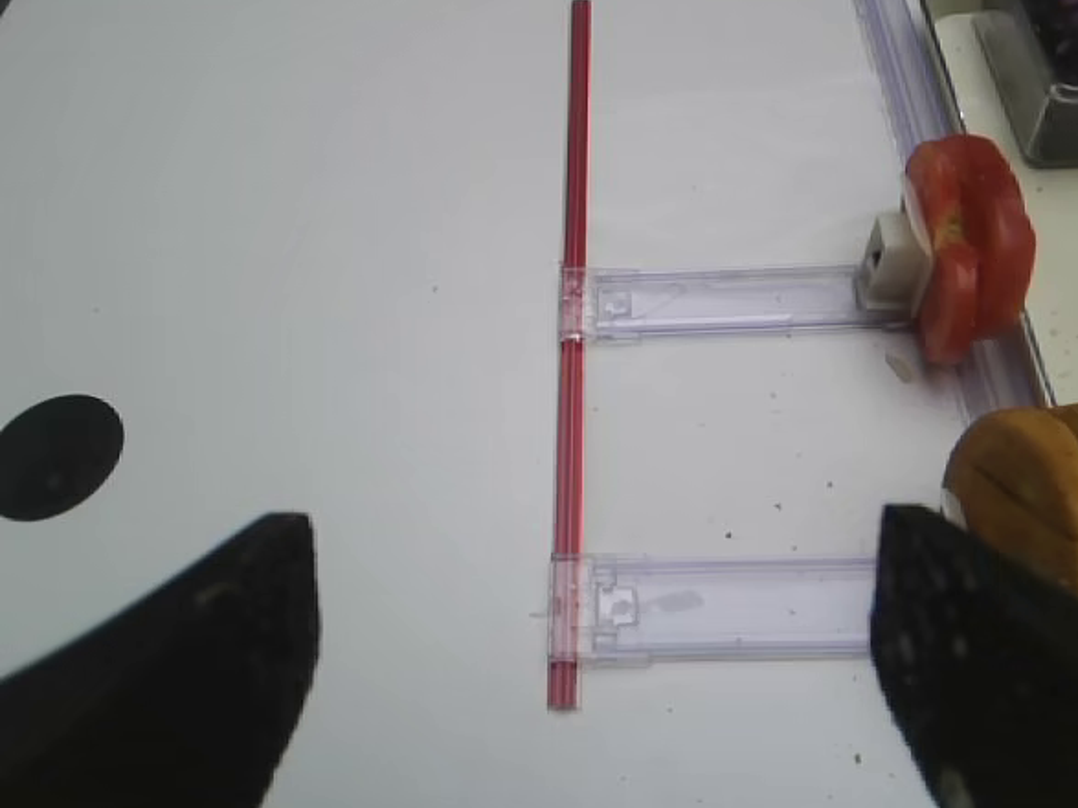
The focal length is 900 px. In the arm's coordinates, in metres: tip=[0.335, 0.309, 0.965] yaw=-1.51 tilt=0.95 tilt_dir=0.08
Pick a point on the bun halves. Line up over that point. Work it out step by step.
Bun halves: at (1077, 507)
Going straight down, the gripper lands at: (613, 800)
Gap right in the image ≈ 0.128 m
Gap up in the image ≈ 0.058 m
Image right, in the arm's axes = (cos(yaw), sin(yaw)) = (cos(-1.51), sin(-1.51)) = (0.061, -0.998)
Image up, in the arm's axes = (-sin(yaw), cos(yaw)) = (0.998, 0.061)
Move = gap right · image right + gap up · image up = 0.128 · (0.061, -0.998) + 0.058 · (0.998, 0.061) = (0.066, -0.124) m
Goal = tip + move = (0.335, 0.309) + (0.066, -0.124) = (0.401, 0.185) m
Distance to move = √(0.066² + (-0.124)²) = 0.140 m
Lined up to begin with (within 0.02 m)? 0.140 ≥ 0.02, so no
